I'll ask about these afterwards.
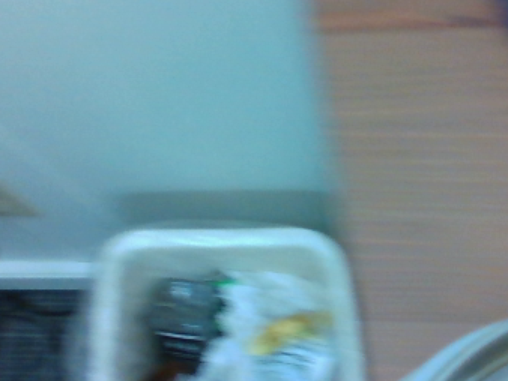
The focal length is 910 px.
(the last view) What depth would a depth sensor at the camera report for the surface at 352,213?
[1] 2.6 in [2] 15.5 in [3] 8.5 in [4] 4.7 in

[2]

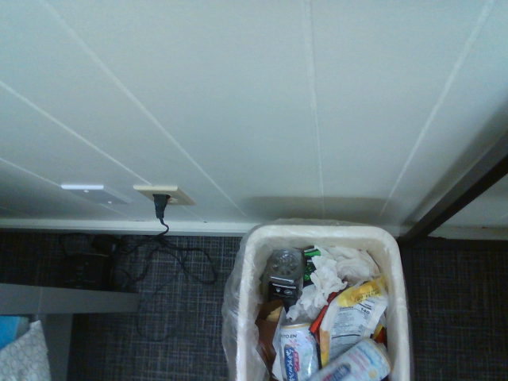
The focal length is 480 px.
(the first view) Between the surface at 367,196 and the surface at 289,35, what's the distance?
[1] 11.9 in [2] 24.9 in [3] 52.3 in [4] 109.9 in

[1]

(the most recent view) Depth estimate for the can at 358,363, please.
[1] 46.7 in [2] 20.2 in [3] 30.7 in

[3]

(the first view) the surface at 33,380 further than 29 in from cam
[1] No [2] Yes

[2]

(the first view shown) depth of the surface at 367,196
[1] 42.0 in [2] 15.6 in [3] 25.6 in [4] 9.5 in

[2]

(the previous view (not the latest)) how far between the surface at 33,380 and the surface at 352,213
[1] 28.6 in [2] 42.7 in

[2]

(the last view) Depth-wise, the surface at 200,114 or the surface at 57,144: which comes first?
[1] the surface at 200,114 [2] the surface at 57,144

[1]

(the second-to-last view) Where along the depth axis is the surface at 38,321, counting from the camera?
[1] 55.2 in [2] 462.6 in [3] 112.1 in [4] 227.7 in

[1]

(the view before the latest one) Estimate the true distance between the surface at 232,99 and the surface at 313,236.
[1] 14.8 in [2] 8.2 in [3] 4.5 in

[2]

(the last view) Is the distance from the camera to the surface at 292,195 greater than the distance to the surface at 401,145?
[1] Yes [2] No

[1]

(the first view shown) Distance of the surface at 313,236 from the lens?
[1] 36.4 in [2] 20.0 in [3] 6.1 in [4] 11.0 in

[1]

